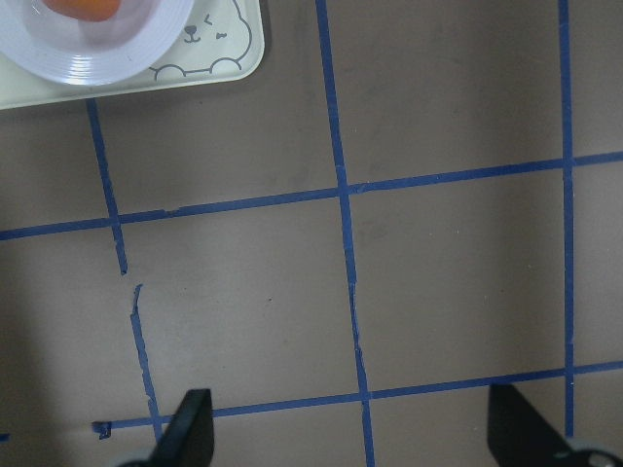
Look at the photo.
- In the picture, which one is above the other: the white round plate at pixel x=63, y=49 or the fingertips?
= the white round plate at pixel x=63, y=49
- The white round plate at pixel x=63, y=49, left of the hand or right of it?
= left
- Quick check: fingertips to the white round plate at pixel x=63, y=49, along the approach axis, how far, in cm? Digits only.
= 30.0
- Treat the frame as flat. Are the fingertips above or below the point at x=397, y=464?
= above
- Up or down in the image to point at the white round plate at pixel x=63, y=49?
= up
